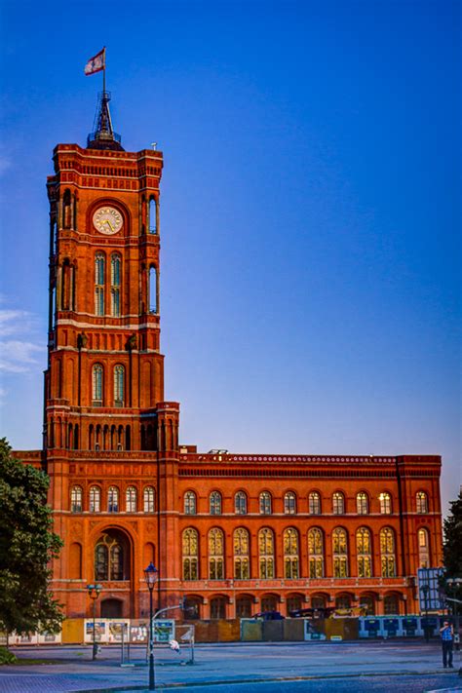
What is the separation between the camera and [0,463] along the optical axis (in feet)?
179

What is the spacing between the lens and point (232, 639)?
79.1 meters

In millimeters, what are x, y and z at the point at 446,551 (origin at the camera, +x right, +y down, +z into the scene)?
(13897, 13176, 69375)

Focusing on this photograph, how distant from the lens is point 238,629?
7931cm

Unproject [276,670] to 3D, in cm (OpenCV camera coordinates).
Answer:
(186, 1328, 4422)

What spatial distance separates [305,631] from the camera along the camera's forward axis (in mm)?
76438

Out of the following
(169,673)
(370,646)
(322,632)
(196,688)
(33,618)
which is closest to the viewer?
(196,688)

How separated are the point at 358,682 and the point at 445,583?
2998 cm

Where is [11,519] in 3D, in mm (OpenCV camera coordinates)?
(-10898, 8554, 53438)

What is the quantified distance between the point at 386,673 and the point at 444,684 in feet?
15.1

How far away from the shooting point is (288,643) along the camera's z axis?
238ft

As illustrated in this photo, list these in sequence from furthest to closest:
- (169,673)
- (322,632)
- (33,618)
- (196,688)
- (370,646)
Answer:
(322,632) > (370,646) > (33,618) > (169,673) > (196,688)

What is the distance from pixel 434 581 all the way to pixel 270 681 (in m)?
40.6

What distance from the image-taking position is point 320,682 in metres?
38.0

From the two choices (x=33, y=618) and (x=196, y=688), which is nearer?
(x=196, y=688)

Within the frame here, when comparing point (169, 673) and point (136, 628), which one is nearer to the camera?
point (169, 673)

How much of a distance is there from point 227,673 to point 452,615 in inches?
1406

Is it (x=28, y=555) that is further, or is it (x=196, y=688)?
(x=28, y=555)

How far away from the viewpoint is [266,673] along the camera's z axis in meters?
42.4

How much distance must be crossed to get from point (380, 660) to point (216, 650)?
1754cm

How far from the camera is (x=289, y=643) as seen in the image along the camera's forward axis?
72562 millimetres

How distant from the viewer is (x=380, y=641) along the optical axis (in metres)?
72.8

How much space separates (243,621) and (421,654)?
2594 centimetres
